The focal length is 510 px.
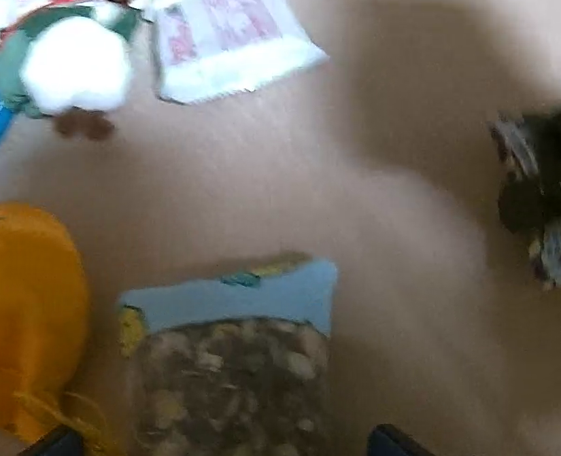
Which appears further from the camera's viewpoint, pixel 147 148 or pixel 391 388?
pixel 147 148

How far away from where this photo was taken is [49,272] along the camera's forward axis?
173 millimetres

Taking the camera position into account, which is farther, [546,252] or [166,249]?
[166,249]

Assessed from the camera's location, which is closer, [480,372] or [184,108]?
[480,372]

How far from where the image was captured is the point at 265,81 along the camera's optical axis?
261 mm

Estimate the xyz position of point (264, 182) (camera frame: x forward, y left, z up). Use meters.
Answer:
(0.236, 0.007, 0.021)

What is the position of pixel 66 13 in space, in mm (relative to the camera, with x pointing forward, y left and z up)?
(230, 105, 116)

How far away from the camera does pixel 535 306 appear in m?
0.190

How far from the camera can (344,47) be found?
274mm

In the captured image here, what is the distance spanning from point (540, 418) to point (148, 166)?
0.696 feet

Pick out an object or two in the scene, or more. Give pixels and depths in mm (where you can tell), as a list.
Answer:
- white sachet (232, 33): 263 mm
- light-blue tea packet (228, 407)

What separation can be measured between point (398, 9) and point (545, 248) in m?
0.187

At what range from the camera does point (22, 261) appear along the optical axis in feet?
0.549

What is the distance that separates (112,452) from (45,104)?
0.542 feet

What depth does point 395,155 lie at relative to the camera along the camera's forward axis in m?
0.235

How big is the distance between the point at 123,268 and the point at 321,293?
0.094 metres

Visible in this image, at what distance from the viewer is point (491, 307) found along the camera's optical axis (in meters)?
0.193

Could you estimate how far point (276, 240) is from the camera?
0.220 m
